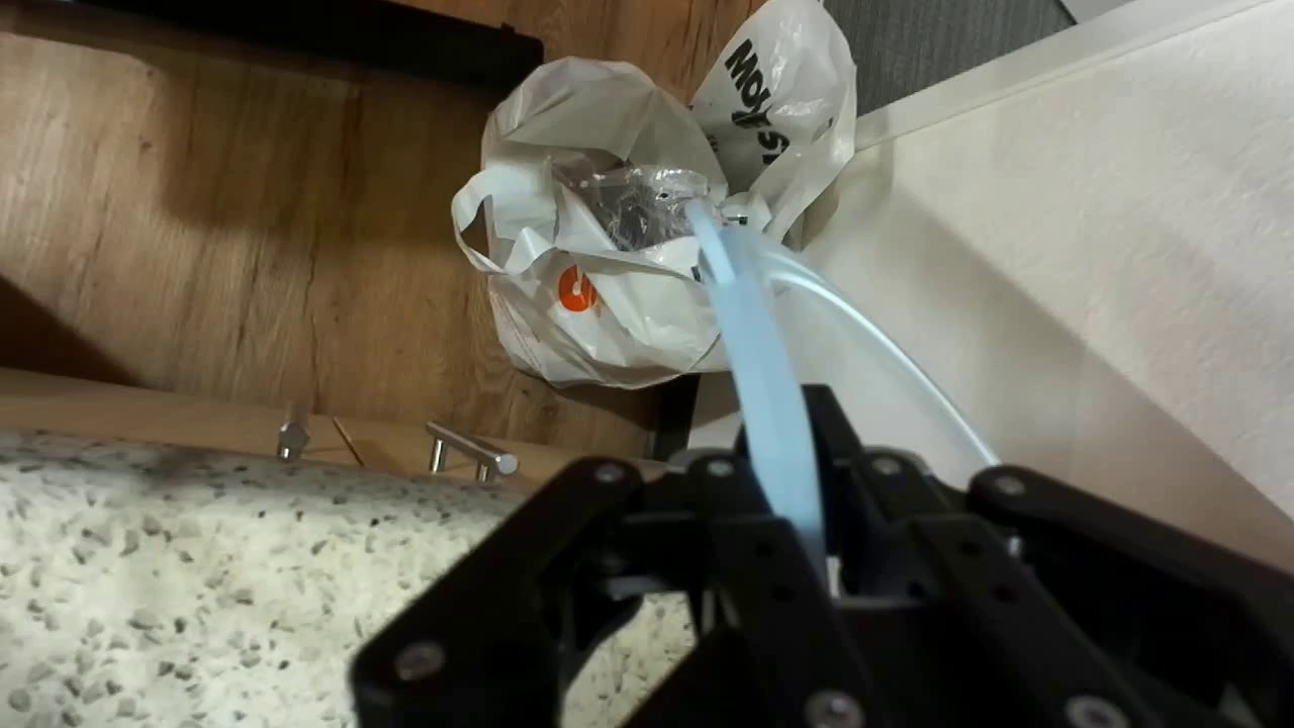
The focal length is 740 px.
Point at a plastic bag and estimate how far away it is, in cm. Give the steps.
Location: (594, 145)
Edge pixels: (471, 262), (851, 155)
Size in the image = sqrt((851 - 471)**2 + (262 - 155)**2) = 395 px
True size ~ 37.8 cm
Distance = focal length * true size / size in the image = 740 * 37.8 / 395 = 70.8 cm
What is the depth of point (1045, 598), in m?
0.09
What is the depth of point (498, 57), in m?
0.95
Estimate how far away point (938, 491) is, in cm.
12.3
